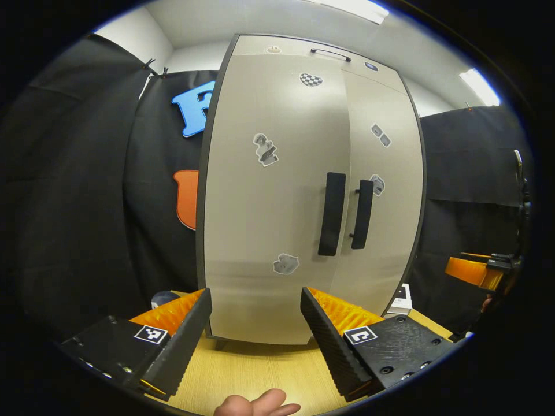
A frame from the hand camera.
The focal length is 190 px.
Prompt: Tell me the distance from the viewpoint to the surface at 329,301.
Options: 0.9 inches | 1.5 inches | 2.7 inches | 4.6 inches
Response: 4.6 inches

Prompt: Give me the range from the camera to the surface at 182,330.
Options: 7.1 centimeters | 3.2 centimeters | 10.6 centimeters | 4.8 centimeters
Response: 7.1 centimeters

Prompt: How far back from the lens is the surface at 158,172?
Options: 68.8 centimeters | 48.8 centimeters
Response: 68.8 centimeters

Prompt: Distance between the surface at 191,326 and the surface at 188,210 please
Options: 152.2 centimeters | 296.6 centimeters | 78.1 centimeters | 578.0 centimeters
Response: 78.1 centimeters

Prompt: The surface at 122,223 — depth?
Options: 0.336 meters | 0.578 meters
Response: 0.578 meters

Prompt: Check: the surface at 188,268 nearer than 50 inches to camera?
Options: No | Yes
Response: Yes

